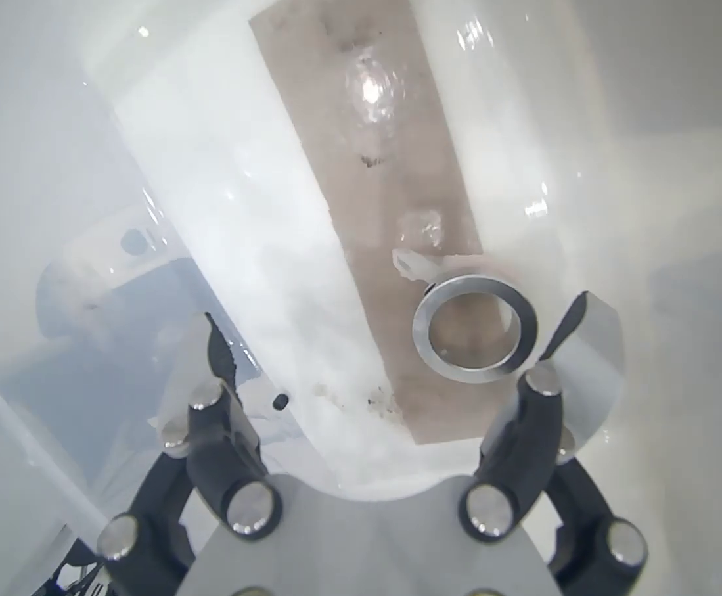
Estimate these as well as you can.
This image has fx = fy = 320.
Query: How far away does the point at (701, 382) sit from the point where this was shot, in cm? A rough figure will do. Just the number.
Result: 13
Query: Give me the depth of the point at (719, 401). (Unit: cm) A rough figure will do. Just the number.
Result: 13
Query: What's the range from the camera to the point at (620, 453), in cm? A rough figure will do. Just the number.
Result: 15
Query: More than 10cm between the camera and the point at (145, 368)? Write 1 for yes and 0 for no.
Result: 1
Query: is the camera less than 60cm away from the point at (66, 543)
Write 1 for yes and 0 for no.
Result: 1
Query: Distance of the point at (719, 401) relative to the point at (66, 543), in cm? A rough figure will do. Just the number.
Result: 60
